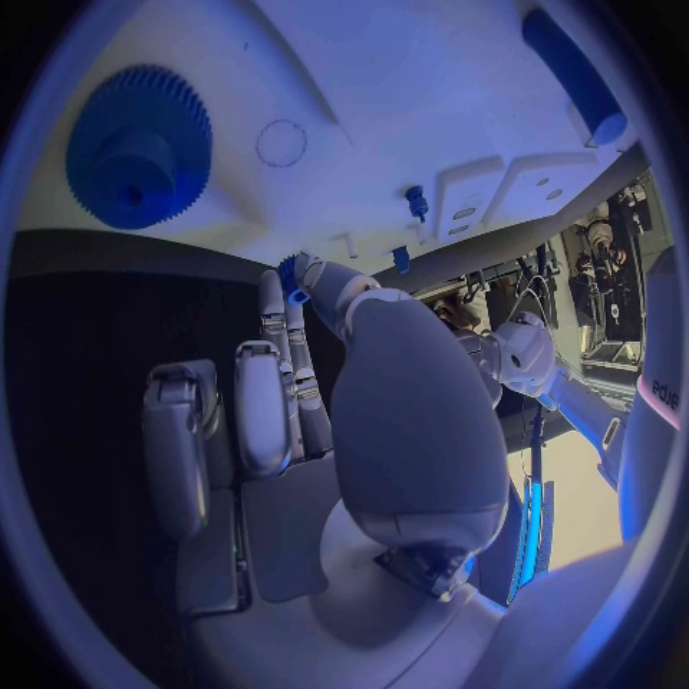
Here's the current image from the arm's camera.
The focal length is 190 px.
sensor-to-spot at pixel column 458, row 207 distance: 14 cm
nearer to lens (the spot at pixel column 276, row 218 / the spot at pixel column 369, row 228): the spot at pixel column 276, row 218
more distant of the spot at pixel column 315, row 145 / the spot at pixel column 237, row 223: the spot at pixel column 237, row 223
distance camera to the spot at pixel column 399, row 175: 11 cm
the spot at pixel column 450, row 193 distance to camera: 12 cm
